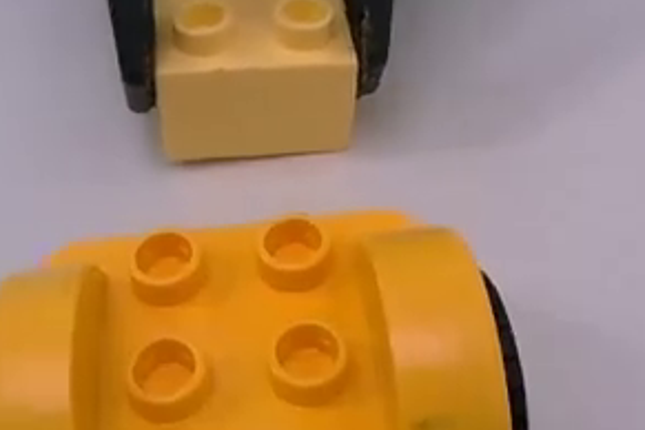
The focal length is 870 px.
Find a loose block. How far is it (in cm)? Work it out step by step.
Position in the image: (253, 109)
Endpoints: (157, 54), (354, 49)
Size in pixels = √((354 - 157)² + (54 - 49)²) = 197 px
Real size ≈ 3.1 cm
Depth = focal length · real size / size in pixels = 870 · 3.1 / 197 = 13.7 cm
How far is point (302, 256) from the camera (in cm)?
11.1
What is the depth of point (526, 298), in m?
0.130
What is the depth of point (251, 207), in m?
0.146
